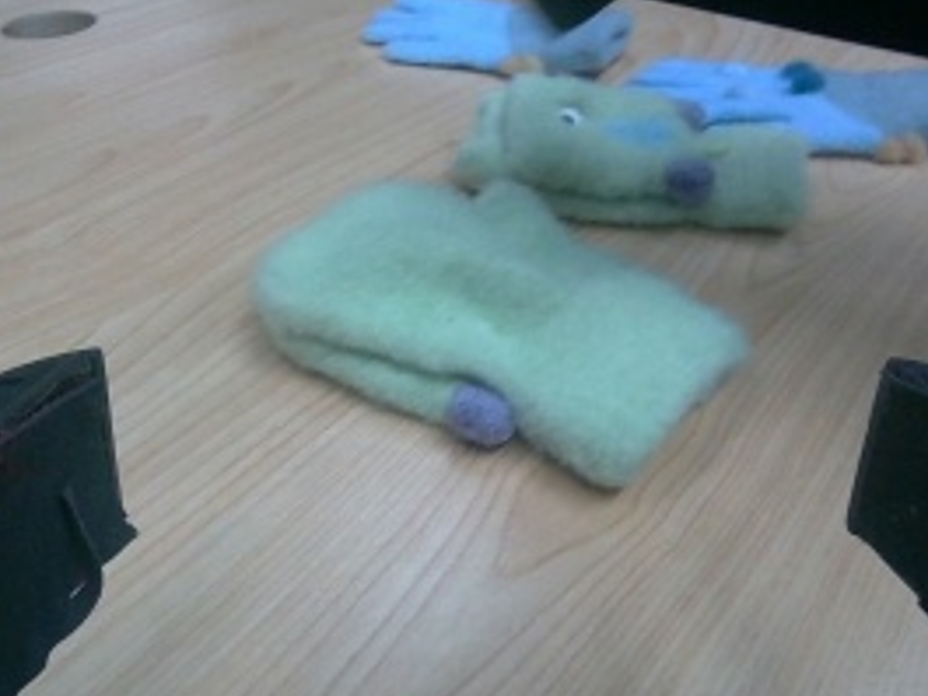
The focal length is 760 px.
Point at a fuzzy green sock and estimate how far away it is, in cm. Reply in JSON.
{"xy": [435, 295], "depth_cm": 18.3}
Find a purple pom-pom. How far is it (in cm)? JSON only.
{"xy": [481, 421], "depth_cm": 16.8}
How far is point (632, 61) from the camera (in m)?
0.363
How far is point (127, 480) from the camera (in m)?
0.168
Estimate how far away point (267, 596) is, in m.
0.145
